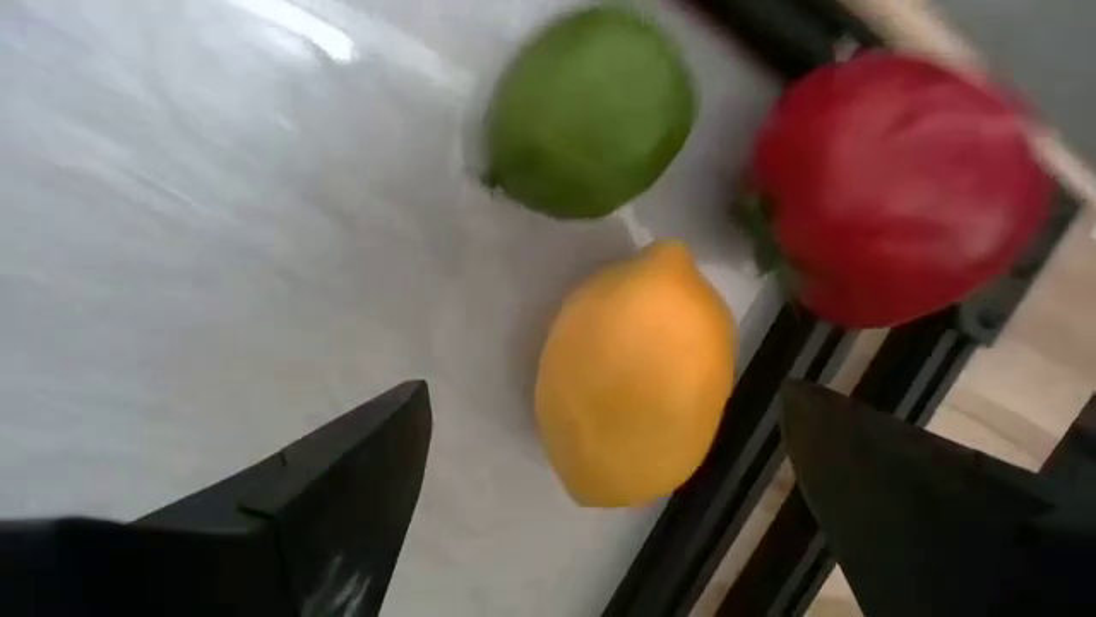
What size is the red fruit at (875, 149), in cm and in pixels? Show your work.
Actual size ≈ 6.0 cm
Edge pixels: (839, 62), (942, 307)
Size in the image = √((942 − 839)² + (307 − 62)²) = 266 px
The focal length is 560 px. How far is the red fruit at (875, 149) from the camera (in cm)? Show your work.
Distance from the camera = focal length × actual size / size in the image = 560 × 6.0 / 266 = 12.6 cm
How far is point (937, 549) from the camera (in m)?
0.069
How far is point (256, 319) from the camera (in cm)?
14.6
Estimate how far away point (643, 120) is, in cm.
12.1
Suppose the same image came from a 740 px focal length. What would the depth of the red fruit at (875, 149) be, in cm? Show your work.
Distance from the camera = focal length × actual size / size in the image = 740 × 6.0 / 266 = 16.7 cm
